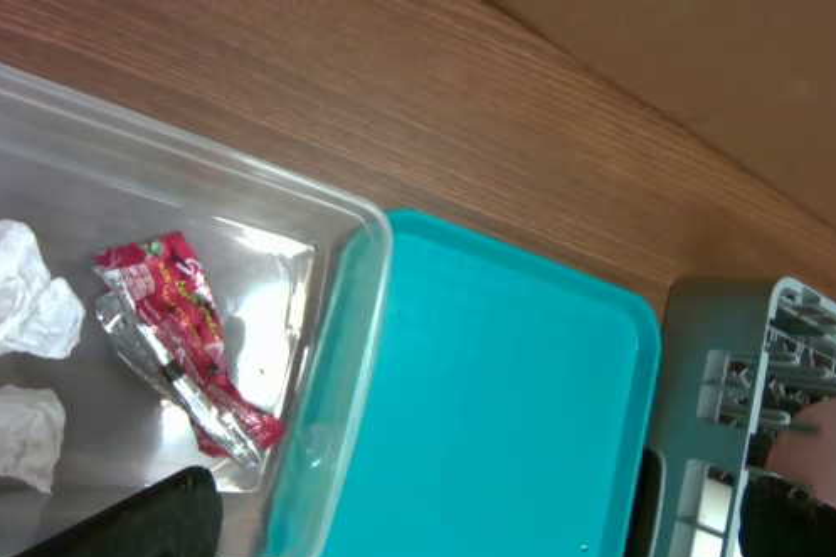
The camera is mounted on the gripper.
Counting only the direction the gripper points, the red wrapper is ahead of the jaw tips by 7.6 inches.
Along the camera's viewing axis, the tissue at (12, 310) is 10.3 inches out.
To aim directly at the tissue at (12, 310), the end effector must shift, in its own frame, down.
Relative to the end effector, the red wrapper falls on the left.
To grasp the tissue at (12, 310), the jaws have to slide left.
